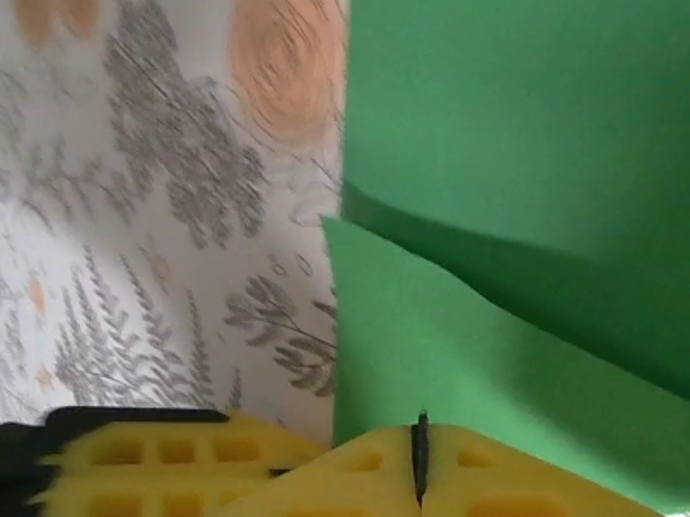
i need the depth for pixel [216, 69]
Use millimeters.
163
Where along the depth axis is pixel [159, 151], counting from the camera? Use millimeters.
194
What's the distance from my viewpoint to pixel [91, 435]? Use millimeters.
149
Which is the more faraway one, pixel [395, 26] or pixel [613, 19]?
pixel [395, 26]
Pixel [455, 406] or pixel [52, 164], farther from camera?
pixel [52, 164]
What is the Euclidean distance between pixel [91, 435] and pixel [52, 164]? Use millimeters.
145
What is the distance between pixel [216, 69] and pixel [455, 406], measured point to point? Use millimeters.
98
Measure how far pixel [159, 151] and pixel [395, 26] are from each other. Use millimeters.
99
